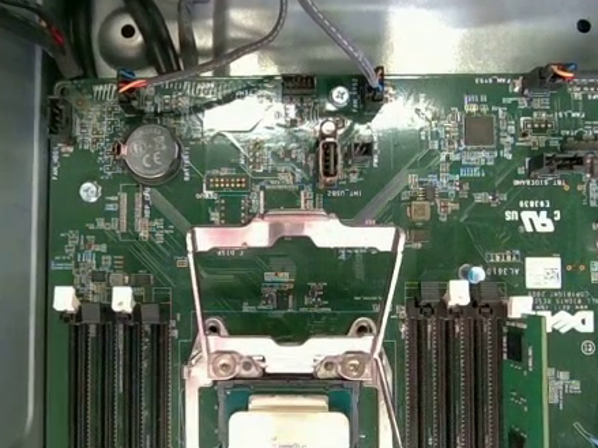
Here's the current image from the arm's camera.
viewer distance to the spot at (416,71): 22.6 cm
the spot at (504,6) vs the spot at (473,443) nearer camera: the spot at (473,443)
the spot at (448,383) depth from viewpoint: 19.6 cm
the spot at (18,11) to the spot at (448,383) straight line: 19.3 cm
nearer of the spot at (587,376) and the spot at (18,11): the spot at (18,11)
the spot at (66,149) depth (from camera): 20.1 cm
